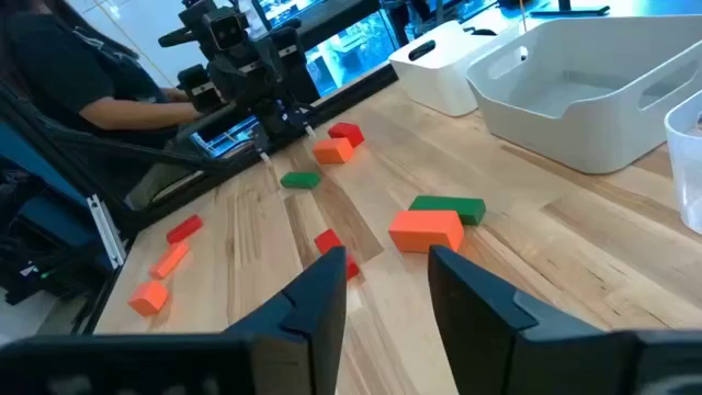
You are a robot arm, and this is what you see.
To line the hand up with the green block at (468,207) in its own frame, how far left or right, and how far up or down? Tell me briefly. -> Go 97 mm right and 72 mm down.
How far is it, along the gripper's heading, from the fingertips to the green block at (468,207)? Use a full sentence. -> The approach-axis offset between the TCP and the green block at (468,207) is 220 mm.
